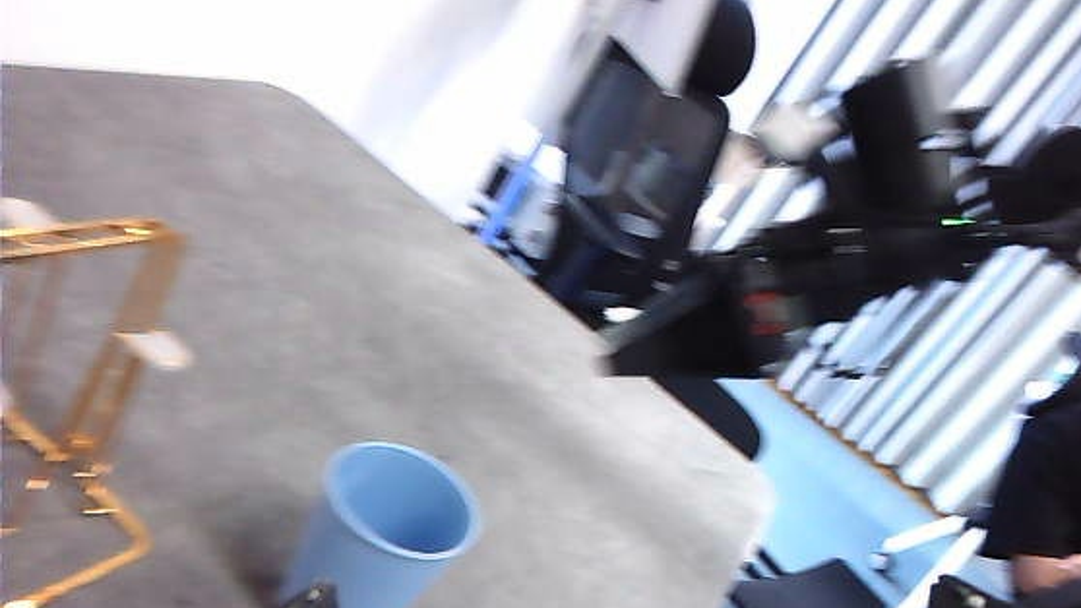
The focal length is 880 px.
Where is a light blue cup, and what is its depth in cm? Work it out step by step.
Location: (394, 517)
Opposite edges: (324, 495), (420, 591)
Size in pixels = sqrt((420 - 324)**2 + (591 - 495)**2) = 136 px
Actual size ~ 7.3 cm
Depth = focal length * actual size / size in pixels = 880 * 7.3 / 136 = 47.2 cm
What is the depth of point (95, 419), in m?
0.525
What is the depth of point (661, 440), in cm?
91.5
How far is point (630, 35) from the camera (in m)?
1.229
